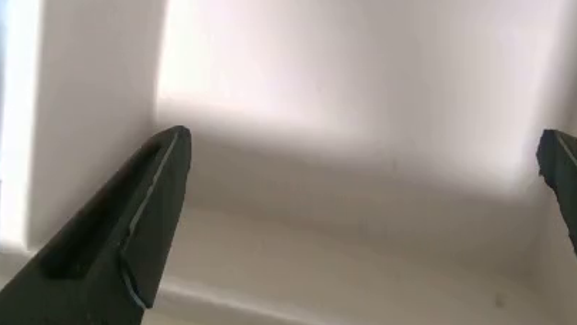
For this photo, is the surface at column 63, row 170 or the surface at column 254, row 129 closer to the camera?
surface at column 63, row 170

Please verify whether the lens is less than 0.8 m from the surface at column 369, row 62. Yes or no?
yes

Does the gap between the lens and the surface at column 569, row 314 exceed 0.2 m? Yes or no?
yes

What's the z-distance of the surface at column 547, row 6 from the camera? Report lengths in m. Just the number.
0.304

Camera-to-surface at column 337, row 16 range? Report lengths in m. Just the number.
0.338

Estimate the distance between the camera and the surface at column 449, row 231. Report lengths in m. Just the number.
0.365

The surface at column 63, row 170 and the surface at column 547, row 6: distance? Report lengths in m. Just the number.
0.331

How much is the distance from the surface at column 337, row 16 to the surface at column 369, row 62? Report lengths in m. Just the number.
0.041

